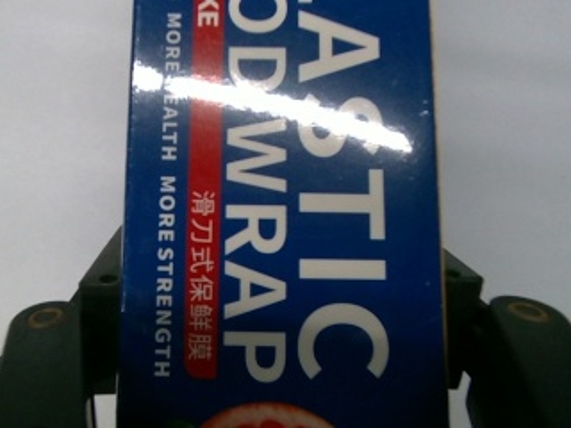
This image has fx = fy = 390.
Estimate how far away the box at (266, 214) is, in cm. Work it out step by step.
Physical size ~ 5.6 cm
Endpoints: (125, 214), (438, 214)
Size in pixels = 438 - 125 = 313 px
Distance from the camera = focal length * physical size / size in pixels = 390 * 5.6 / 313 = 7.0 cm
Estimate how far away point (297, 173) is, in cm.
7.0
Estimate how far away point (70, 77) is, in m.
0.166
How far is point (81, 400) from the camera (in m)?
0.052
